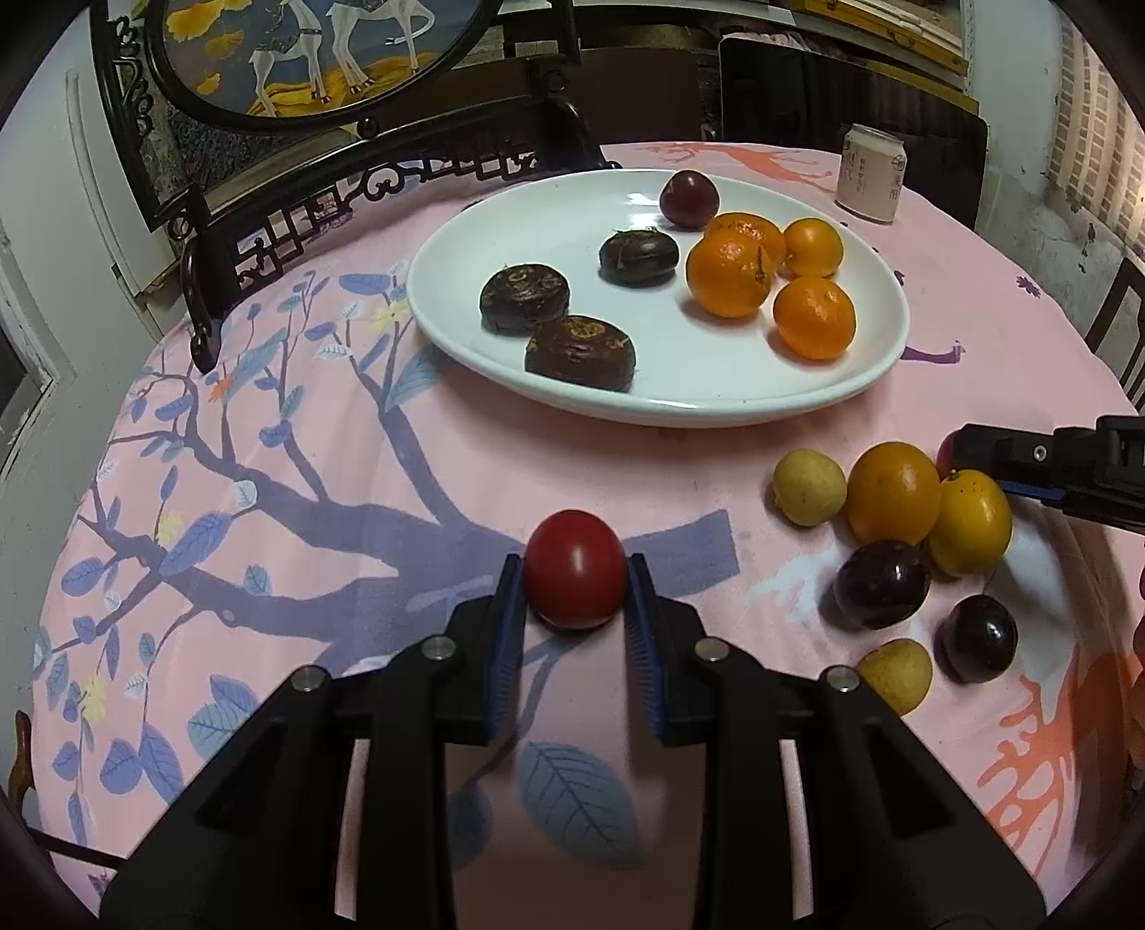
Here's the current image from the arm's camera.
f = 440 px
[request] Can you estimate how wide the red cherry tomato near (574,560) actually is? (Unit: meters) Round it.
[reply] about 0.03 meters
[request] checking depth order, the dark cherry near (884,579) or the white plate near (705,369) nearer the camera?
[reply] the dark cherry
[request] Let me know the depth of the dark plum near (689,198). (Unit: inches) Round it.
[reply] about 9 inches
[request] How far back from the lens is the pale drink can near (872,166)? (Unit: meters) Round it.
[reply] about 0.26 meters
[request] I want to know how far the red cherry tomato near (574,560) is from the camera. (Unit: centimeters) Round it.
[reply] about 11 centimeters
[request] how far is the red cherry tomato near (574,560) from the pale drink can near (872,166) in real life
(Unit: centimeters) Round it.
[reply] about 42 centimeters
